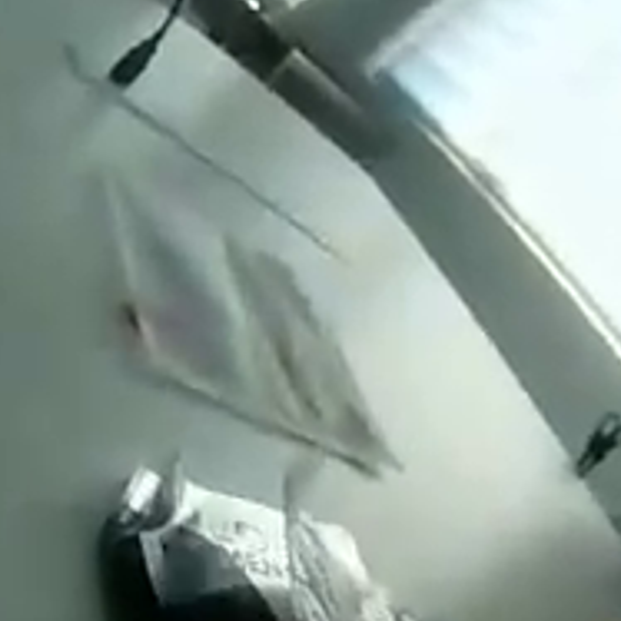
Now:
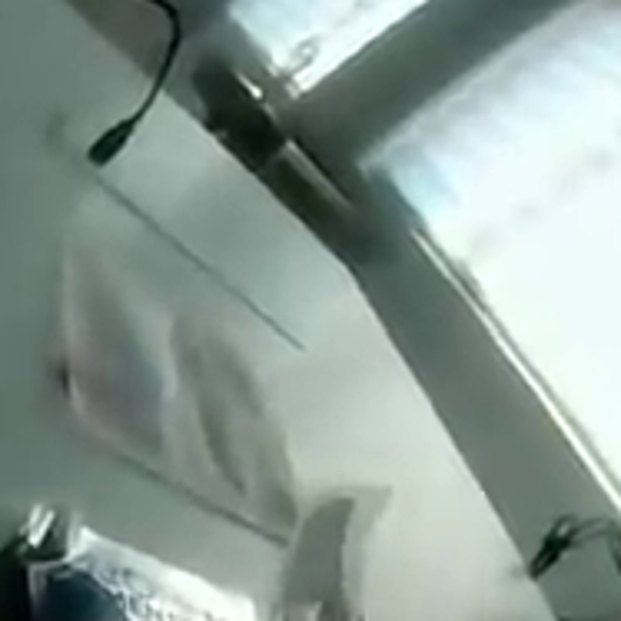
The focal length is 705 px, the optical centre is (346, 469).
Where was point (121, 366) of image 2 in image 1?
[188, 303]
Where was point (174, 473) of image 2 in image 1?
[257, 408]
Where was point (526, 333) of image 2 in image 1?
[551, 230]
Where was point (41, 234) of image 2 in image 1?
[80, 167]
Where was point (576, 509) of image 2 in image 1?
[618, 407]
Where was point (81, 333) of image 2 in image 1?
[142, 273]
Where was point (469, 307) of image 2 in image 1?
[491, 205]
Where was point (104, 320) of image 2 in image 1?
[162, 257]
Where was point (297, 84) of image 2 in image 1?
out of view
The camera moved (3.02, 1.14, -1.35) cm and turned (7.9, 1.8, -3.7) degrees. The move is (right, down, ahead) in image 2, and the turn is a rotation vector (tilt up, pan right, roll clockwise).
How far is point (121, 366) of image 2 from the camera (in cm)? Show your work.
Match in image 1: (188, 303)
Lens distortion: too large to triangulate
Depth ≈ 32.2 cm
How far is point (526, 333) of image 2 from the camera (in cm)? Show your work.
Match in image 1: (551, 230)
Lens distortion: too large to triangulate
Depth ≈ 162.5 cm
